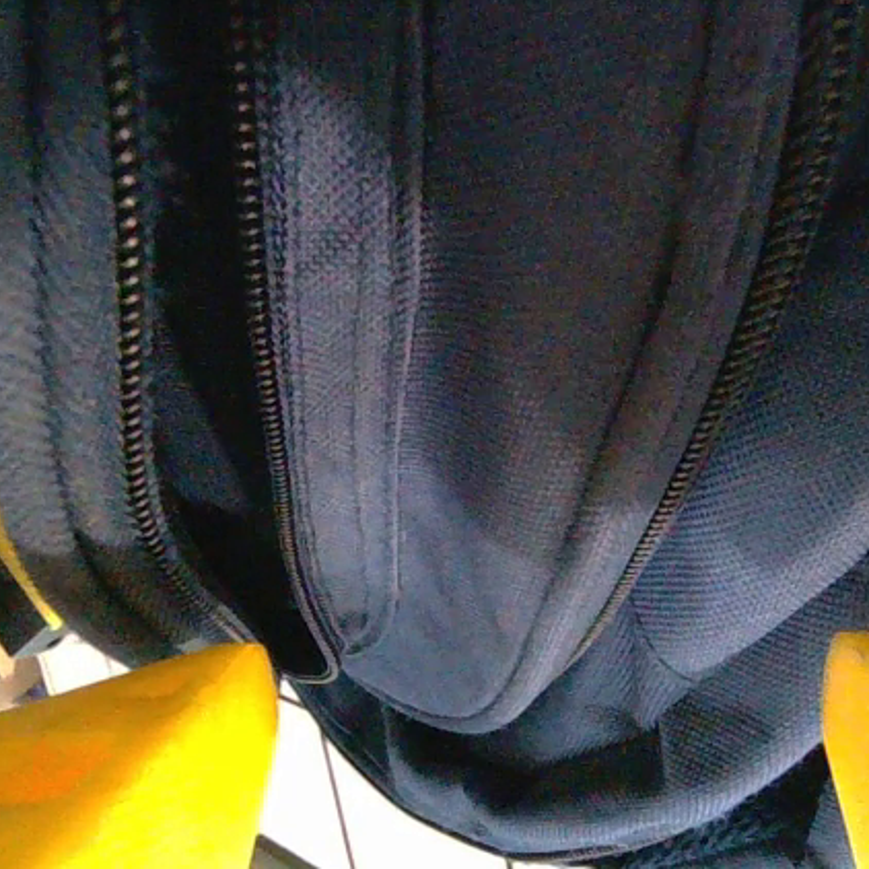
Quick one: fingertip distance to the zip track located at column 126, row 190?
I estimate 67 mm.
